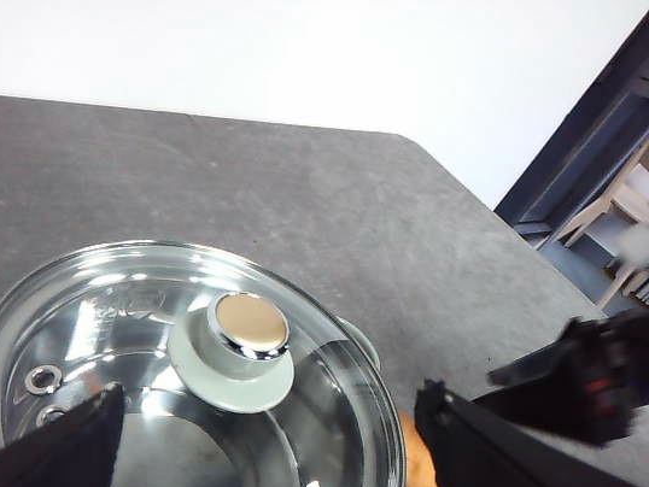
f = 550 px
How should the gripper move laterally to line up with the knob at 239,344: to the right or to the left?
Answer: left
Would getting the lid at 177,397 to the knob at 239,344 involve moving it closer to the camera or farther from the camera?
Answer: closer
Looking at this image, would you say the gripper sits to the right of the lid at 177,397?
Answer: Yes.
